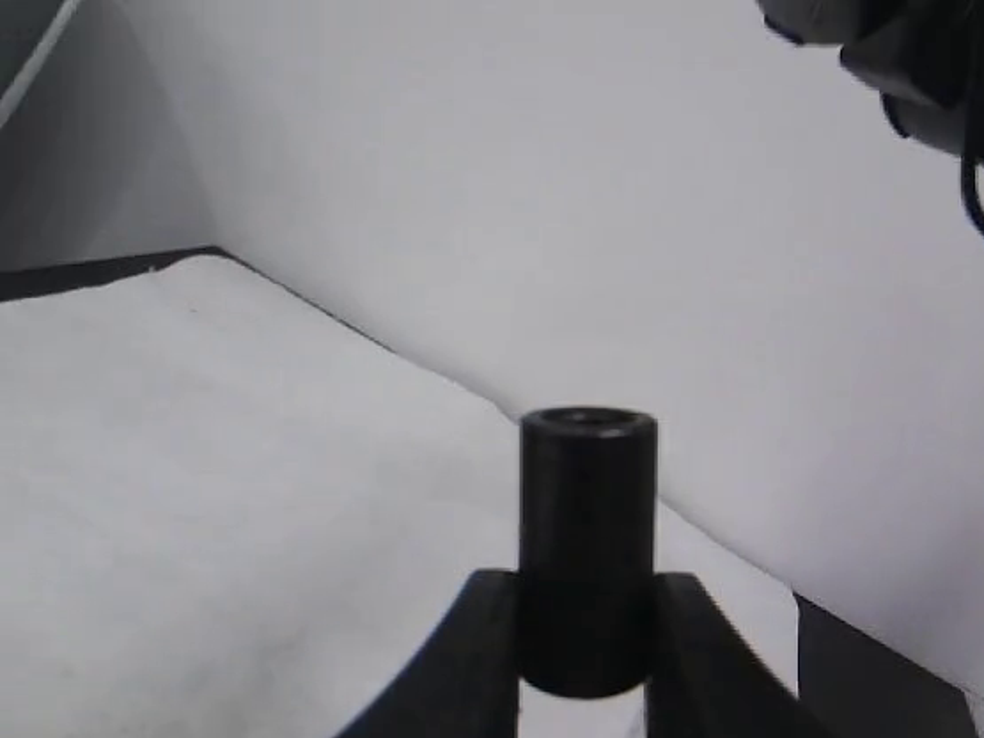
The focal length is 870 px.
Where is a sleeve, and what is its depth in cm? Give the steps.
Location: (589, 517)
Opposite edges: (585, 408), (585, 699)
Apparent span = 699 - 408 = 291 px
True span ≈ 3.6 cm
Distance = focal length × true span / apparent span = 870 × 3.6 / 291 = 10.8 cm
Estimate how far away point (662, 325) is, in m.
0.712
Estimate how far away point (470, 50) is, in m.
0.683
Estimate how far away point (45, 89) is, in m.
0.805
